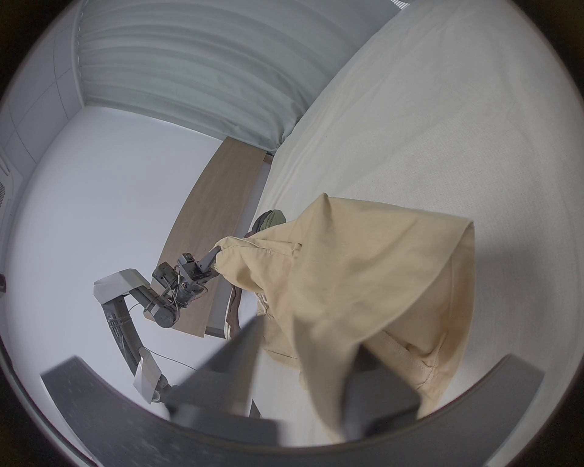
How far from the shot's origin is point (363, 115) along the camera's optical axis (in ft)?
0.90

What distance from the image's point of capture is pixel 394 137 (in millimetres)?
183

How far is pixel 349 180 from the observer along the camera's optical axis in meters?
0.26

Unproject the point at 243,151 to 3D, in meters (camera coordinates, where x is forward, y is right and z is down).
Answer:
(1.224, -0.416, -0.700)

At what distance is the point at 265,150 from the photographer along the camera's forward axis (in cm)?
131.1

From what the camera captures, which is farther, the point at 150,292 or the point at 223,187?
the point at 223,187

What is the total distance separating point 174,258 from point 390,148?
1.08 m

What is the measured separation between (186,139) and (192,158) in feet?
0.80

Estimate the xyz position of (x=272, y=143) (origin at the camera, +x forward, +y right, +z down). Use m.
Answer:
(1.245, -0.163, -0.781)

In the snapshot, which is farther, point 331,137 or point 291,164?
point 291,164

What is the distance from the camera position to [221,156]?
44.47 inches

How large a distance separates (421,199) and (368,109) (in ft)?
0.88

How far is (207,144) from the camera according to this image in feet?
3.84

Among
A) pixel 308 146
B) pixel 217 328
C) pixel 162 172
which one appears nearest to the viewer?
pixel 308 146

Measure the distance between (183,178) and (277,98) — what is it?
0.89m

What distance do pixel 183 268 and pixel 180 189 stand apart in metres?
0.94

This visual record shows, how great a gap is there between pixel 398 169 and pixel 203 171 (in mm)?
1242

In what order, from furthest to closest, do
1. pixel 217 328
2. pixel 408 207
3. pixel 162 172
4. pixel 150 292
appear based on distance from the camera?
pixel 162 172
pixel 217 328
pixel 150 292
pixel 408 207

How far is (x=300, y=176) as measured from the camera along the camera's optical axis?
1.652ft

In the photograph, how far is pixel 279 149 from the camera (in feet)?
4.04

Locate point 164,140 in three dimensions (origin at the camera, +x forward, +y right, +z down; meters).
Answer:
(0.993, -1.096, -0.802)

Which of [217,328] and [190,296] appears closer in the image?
[190,296]

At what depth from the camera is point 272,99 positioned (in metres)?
0.89
